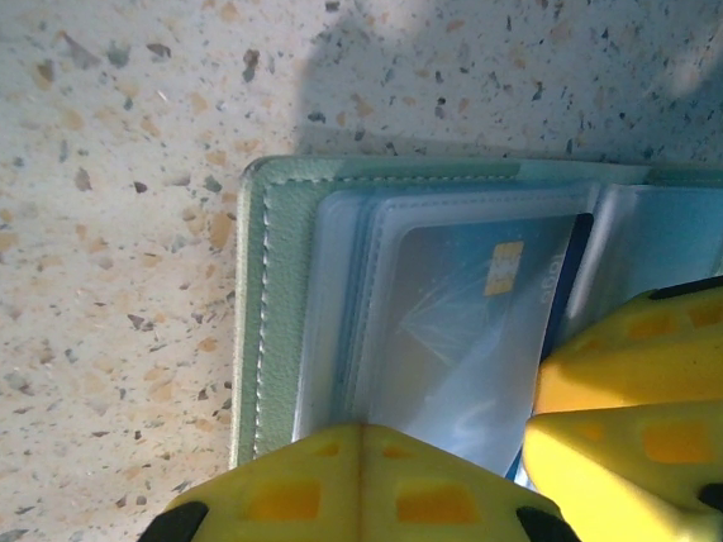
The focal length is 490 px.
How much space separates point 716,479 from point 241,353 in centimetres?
7.6

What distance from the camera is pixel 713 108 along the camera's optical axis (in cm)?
13.2

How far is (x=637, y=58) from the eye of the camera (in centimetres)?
10.9

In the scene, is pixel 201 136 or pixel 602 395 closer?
pixel 201 136

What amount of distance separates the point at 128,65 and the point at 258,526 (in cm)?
6.0

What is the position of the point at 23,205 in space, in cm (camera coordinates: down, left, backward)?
(-0.8, 4.3, -6.1)

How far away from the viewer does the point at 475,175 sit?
0.094m

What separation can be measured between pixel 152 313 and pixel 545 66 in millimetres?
85

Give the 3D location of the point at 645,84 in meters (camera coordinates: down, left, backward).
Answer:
(-0.043, -0.066, -0.114)

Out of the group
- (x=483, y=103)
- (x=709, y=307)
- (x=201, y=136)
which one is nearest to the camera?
(x=201, y=136)

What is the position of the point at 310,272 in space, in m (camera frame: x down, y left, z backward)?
(0.000, 0.008, -0.076)

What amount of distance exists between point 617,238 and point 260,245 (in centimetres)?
8.7

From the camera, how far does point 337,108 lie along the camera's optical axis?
78 millimetres

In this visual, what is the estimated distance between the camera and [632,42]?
107 mm

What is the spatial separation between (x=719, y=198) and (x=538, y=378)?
0.077 meters

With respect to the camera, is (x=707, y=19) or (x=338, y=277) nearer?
(x=338, y=277)

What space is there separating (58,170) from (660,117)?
0.130 metres

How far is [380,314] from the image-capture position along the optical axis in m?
0.082

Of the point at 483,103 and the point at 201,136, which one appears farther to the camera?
the point at 483,103

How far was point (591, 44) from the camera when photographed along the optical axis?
101 mm

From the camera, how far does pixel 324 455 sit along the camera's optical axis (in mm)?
79

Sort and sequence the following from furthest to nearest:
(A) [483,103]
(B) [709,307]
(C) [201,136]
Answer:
(B) [709,307], (A) [483,103], (C) [201,136]

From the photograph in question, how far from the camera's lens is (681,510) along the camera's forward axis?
73 mm
